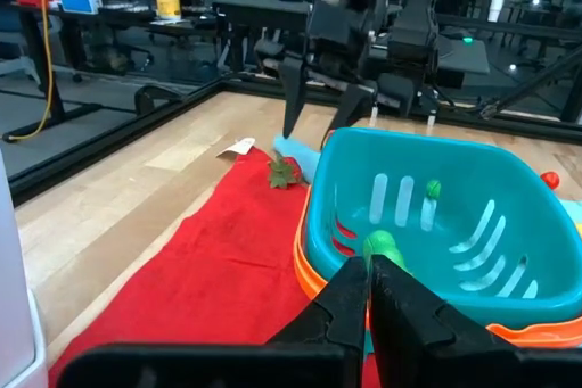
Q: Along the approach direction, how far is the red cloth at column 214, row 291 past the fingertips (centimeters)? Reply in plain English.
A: Approximately 13.8 cm.
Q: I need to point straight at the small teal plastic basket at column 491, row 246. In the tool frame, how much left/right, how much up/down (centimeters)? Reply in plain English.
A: The gripper should go 12.4 cm to the right and 8.2 cm down.
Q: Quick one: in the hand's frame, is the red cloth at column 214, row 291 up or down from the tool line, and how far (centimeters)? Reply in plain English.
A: The up/down offset of the red cloth at column 214, row 291 from the tool axis, in the end effector's frame, is 9.5 cm down.
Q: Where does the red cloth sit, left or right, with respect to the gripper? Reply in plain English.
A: Left, as far as I can tell.
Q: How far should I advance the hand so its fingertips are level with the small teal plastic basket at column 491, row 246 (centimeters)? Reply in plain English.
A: About 18.9 cm along the axis.
